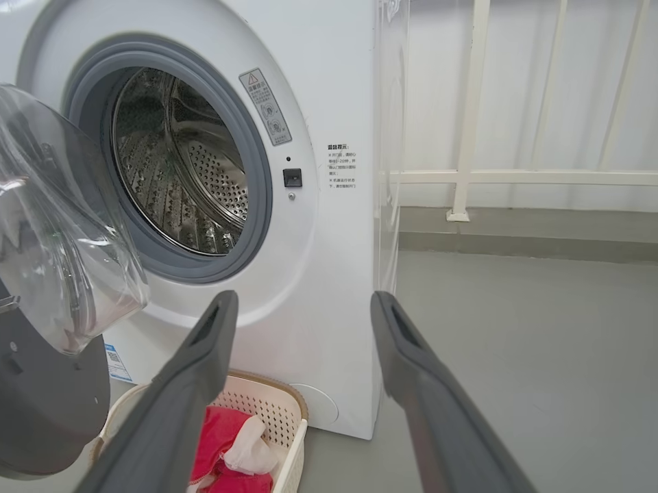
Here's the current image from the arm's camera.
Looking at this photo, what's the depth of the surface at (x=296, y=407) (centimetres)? 52.4
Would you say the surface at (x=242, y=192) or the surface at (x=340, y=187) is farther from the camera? surface at (x=242, y=192)
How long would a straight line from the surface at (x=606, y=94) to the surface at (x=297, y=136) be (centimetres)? 124.3
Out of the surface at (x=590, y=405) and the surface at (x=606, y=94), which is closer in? surface at (x=590, y=405)
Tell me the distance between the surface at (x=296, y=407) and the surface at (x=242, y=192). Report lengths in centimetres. 56.2
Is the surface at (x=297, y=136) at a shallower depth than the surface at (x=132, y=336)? Yes
